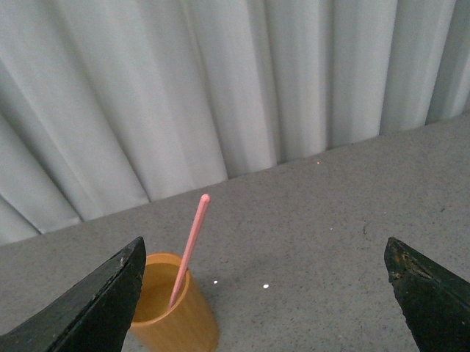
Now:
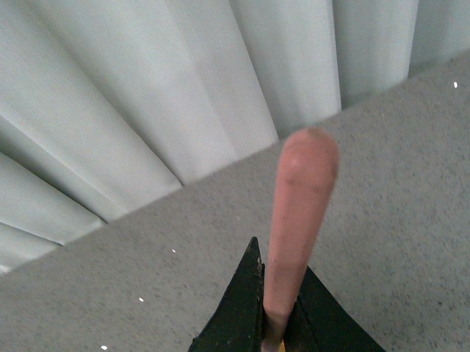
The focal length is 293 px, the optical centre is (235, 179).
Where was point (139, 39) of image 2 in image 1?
[139, 93]
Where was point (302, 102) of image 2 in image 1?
[247, 155]
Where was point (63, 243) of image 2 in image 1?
[43, 232]
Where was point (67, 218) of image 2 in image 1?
[54, 209]
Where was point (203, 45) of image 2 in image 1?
[179, 103]
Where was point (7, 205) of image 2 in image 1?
[16, 187]
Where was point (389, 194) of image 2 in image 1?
[290, 220]
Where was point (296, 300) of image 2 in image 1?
on the gripper
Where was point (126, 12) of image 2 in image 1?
[135, 77]
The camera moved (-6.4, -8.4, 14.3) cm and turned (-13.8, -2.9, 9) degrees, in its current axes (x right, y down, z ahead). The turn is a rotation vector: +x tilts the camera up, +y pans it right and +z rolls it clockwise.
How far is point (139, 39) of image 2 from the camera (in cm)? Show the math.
Same point in image 1: (139, 93)
Lens distortion: small
Without the rotation = (139, 93) rotated by (13.8, 2.9, -9) degrees = (127, 29)
Disparity in x = 127 - 139 = -12 px
Pixels from centre = 127 - 235 = -108 px
Depth = (focal length * move right - pixels from centre * move ahead) / disparity = (293 * (-6.4) - (-108) * 14.3) / (-12) = (-1875.2 - (-1544.4)) / (-12) = -330.8 / (-12) = 27.6 cm
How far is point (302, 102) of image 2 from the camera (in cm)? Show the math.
Same point in image 1: (247, 155)
Lens distortion: small
Without the rotation = (247, 155) rotated by (13.8, 2.9, -9) degrees = (253, 78)
Disparity in x = 253 - 302 = -49 px
Pixels from centre = 253 - 235 = 18 px
Depth = (focal length * move right - pixels from centre * move ahead) / disparity = (293 * (-6.4) - 18 * 14.3) / (-49) = (-1875.2 - 257.4) / (-49) = -2132.6 / (-49) = 43.5 cm
